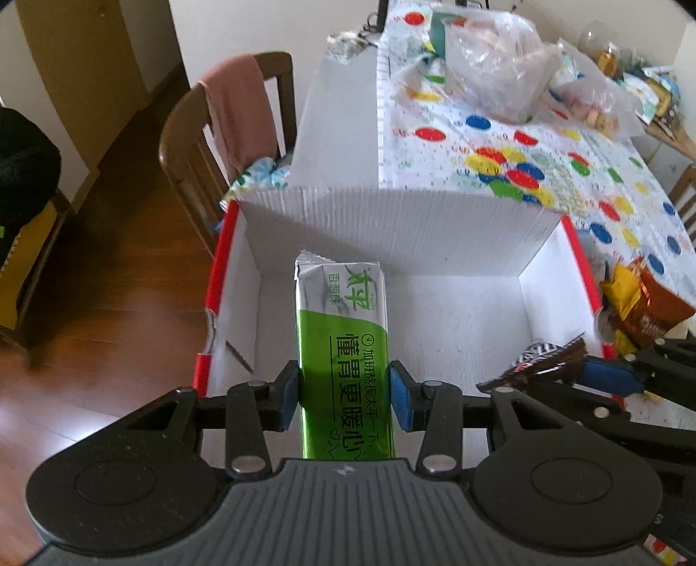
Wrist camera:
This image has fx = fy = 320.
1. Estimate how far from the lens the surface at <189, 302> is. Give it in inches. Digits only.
43.9
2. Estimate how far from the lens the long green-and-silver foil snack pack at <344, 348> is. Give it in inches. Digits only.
5.0
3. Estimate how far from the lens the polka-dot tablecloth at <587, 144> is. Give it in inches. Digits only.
18.5
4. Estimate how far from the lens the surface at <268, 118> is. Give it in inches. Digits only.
25.2
